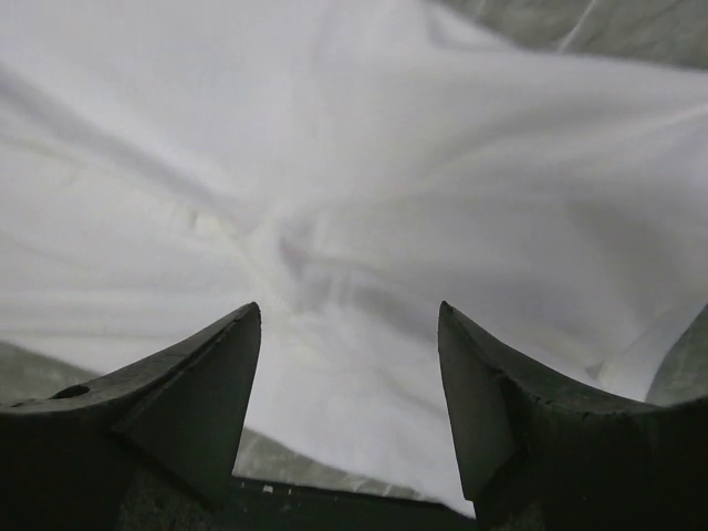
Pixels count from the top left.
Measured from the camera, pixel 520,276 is 21.9 cm away.
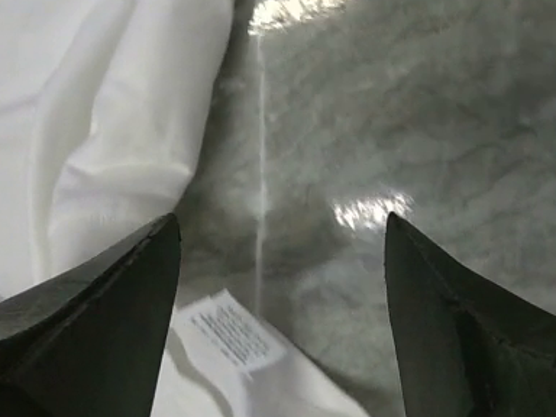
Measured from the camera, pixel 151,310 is 12.4 cm away.
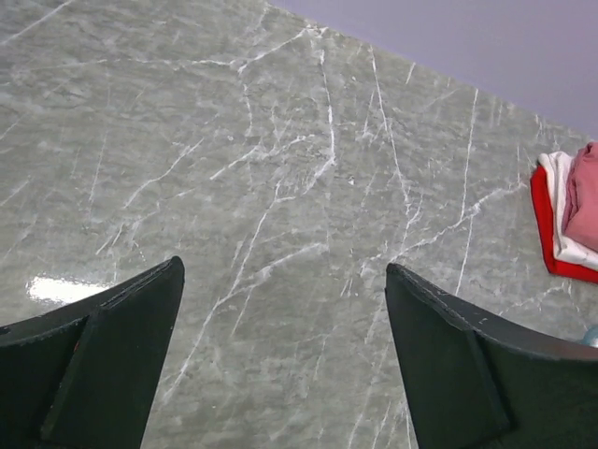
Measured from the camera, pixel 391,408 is 42.5 cm away.
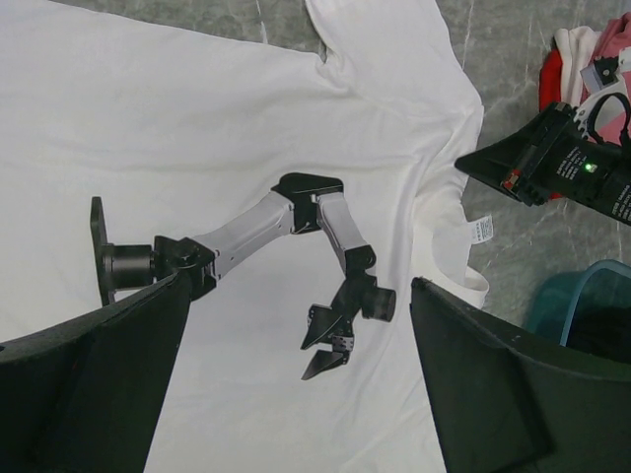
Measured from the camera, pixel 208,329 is 36.1 cm away.
